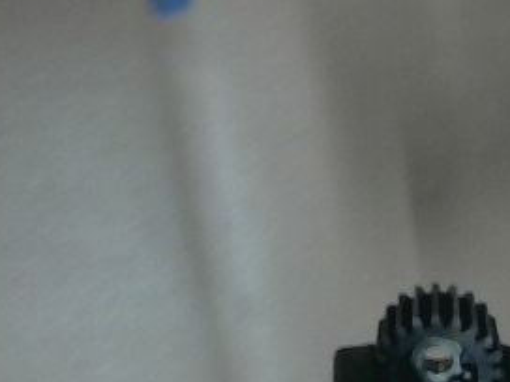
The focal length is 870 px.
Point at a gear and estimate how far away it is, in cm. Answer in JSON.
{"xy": [435, 341], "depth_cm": 14.8}
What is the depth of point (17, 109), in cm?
19.1
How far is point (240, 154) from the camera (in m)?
0.195
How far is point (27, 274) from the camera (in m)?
0.197
